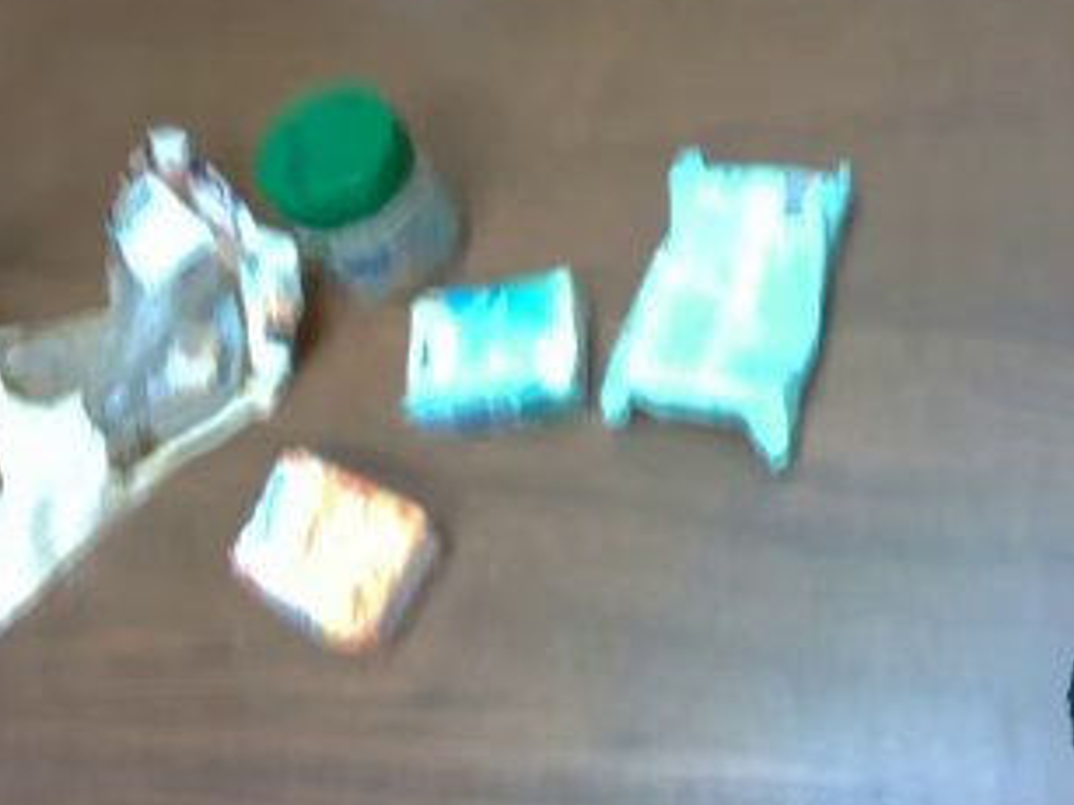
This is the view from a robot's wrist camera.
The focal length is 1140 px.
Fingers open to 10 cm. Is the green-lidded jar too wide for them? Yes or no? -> no
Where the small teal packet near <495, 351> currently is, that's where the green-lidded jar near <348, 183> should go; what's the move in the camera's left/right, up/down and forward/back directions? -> right 6.0 cm, down 6.8 cm and back 0.3 cm
